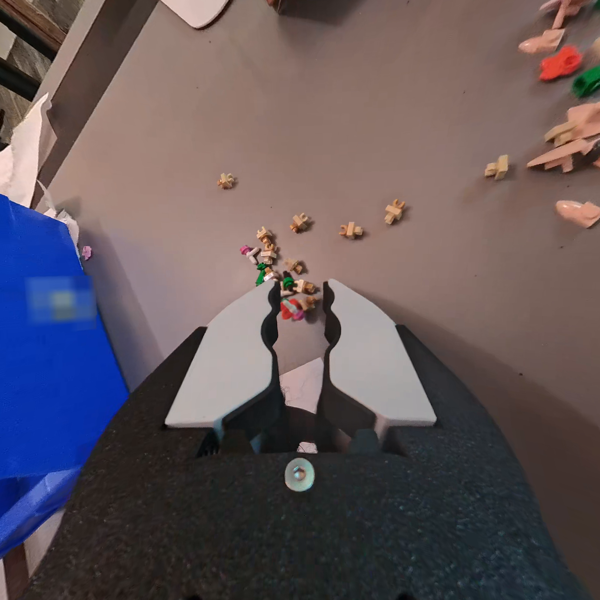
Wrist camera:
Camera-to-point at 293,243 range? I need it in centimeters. 17.3 cm
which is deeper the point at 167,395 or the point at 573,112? The point at 573,112
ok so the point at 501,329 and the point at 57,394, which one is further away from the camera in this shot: The point at 57,394
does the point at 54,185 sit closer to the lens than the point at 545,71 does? Nope
